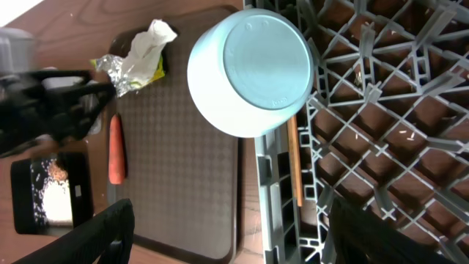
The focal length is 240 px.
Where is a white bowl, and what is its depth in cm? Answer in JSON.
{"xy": [250, 67], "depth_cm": 19.1}
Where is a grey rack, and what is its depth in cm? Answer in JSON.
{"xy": [432, 87], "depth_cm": 21.5}
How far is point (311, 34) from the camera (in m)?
0.307
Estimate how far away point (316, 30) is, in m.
0.304
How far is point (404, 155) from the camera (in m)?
0.266
